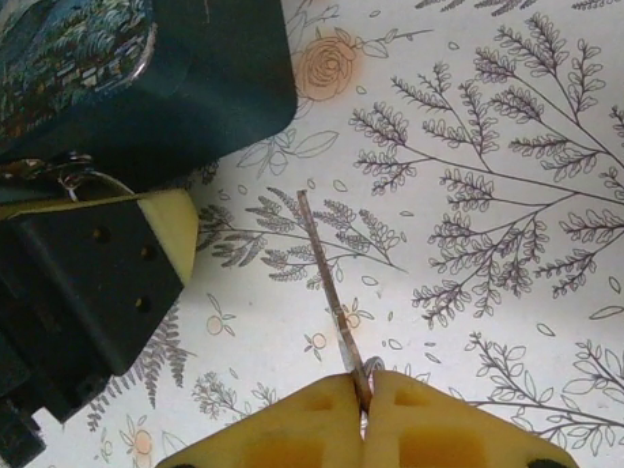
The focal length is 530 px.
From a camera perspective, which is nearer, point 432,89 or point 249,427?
point 249,427

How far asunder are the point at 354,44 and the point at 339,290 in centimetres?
9.4

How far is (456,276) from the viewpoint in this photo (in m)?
0.173

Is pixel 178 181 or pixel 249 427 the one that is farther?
pixel 178 181

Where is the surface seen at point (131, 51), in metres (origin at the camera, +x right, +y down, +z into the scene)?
(-0.050, -0.051, 0.148)

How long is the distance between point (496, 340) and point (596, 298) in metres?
0.032

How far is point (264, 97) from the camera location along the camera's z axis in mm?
192

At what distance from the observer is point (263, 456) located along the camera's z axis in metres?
0.074

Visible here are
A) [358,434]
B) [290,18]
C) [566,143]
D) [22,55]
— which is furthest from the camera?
[290,18]

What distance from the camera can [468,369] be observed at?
0.553 ft

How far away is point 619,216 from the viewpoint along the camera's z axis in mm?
146

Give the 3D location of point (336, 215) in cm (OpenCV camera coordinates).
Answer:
(0.9, -0.7, 20.0)

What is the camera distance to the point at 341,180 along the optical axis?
19.9cm

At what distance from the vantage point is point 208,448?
0.234 ft

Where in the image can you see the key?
(332, 285)

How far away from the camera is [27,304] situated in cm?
16.4

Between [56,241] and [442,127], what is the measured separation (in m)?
0.128

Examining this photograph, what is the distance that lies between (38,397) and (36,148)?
0.077 metres
